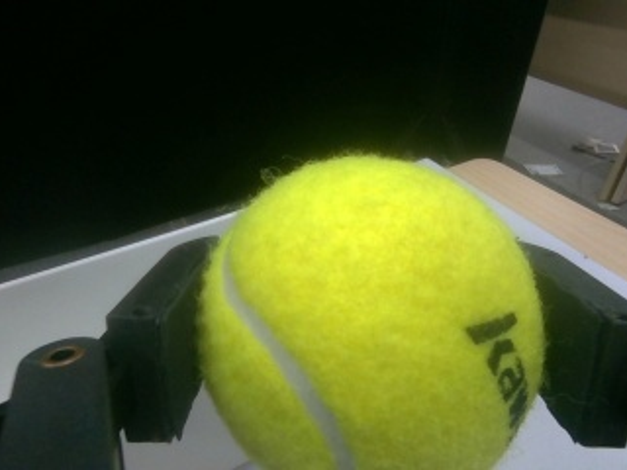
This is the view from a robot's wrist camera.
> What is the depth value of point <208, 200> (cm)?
129.7 cm
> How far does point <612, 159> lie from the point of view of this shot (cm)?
180.7 cm
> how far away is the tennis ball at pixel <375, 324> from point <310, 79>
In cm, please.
119.1 cm
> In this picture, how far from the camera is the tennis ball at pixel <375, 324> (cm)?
5.9 cm
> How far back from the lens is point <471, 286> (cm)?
6.3 cm
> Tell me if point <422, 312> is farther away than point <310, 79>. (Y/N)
N
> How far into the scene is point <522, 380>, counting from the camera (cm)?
6.8 cm
